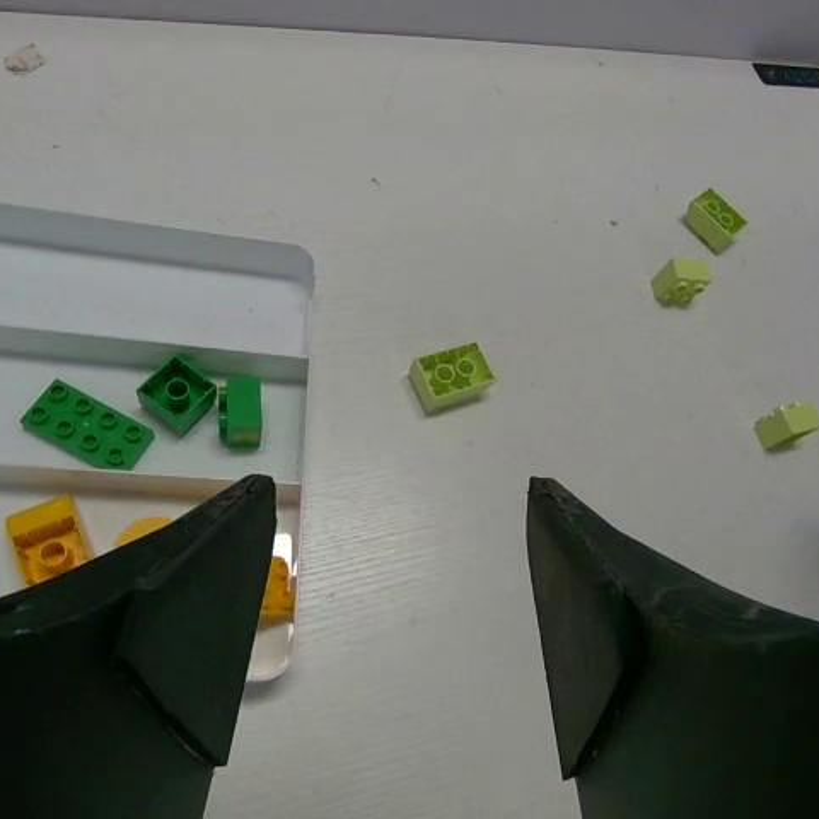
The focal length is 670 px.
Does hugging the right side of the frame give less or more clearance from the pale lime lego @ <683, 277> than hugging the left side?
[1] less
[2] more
[1] less
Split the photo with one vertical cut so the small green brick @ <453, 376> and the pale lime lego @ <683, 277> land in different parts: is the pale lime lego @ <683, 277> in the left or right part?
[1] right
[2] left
[1] right
